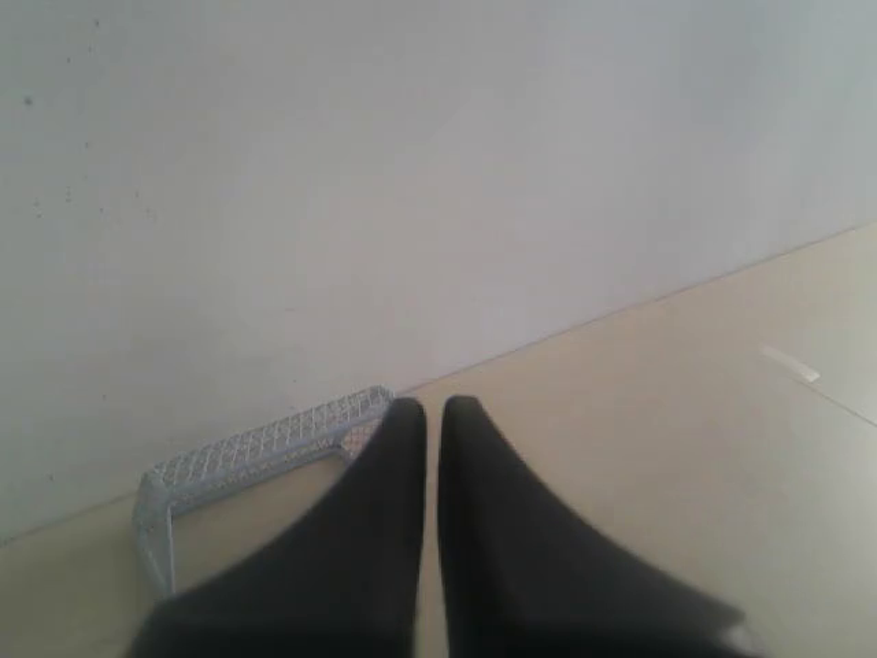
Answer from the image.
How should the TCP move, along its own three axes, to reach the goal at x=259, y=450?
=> left by 132 millimeters, down by 209 millimeters and forward by 329 millimeters
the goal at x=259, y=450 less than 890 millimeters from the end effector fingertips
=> yep
